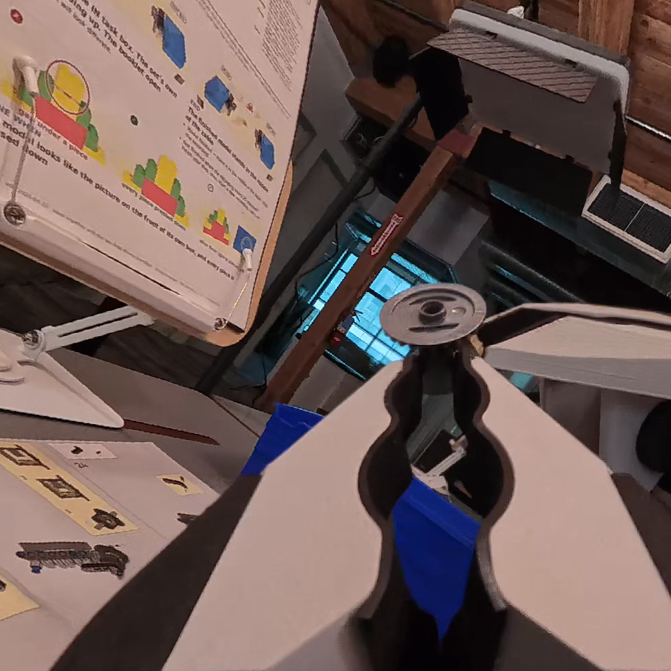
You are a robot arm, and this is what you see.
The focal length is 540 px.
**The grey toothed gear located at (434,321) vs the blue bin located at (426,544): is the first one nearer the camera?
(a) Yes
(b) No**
(a) Yes

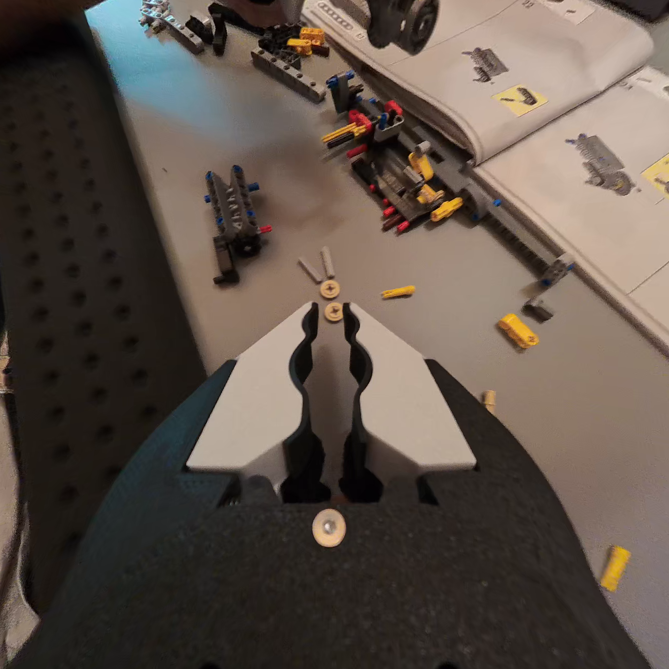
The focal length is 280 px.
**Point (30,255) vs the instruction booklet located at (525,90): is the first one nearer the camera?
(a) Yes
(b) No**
(a) Yes

